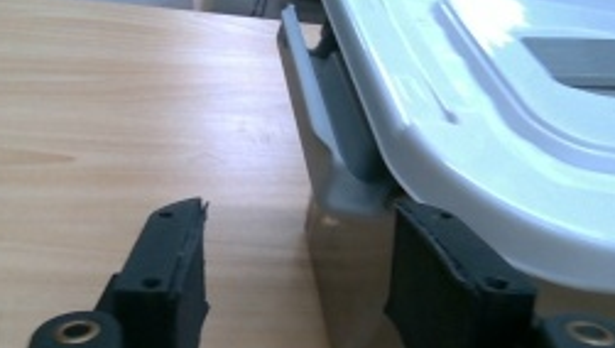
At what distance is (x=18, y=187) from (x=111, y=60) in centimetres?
13.4

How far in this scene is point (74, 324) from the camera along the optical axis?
2.60 inches

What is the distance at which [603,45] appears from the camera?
26.2cm

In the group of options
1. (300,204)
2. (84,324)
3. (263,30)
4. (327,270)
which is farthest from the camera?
(263,30)

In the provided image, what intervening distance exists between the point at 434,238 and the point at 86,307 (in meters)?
0.172

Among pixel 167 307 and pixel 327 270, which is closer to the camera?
pixel 167 307

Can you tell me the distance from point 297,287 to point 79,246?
0.104 m

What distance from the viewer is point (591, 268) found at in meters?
0.127

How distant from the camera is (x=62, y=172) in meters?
0.267

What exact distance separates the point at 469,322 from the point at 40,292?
0.193 meters

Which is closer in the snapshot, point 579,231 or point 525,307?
point 525,307

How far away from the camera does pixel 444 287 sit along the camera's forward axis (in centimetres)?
8.7

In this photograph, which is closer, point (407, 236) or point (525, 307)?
point (525, 307)

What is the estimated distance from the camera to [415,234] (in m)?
0.097

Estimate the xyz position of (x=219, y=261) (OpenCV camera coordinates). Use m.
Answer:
(-0.043, 0.042, 0.252)

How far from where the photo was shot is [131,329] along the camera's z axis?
2.80 inches

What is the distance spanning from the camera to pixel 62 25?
374 mm

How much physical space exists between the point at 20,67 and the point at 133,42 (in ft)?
0.271

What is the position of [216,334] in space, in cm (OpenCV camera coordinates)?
(-3.9, 6.9, 22.1)

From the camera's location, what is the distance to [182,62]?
1.236ft

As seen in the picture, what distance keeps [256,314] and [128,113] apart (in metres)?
0.156

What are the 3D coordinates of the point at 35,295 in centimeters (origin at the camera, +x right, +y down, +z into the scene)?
(-11.5, 5.1, 21.1)

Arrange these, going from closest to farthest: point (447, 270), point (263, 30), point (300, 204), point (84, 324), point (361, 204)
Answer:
1. point (84, 324)
2. point (447, 270)
3. point (361, 204)
4. point (300, 204)
5. point (263, 30)
